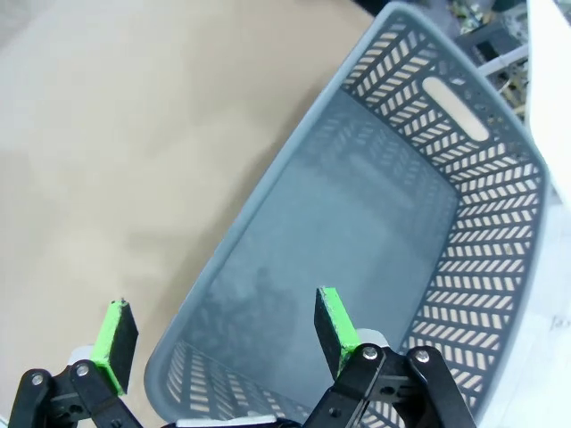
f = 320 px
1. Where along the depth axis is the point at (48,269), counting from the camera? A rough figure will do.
8 in
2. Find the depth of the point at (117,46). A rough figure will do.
9 in
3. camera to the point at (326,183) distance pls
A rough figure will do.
11 in
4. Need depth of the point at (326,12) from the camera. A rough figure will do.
13 in
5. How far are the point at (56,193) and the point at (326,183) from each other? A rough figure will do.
9 in
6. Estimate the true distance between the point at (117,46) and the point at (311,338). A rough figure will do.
13 in
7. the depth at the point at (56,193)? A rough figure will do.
8 in
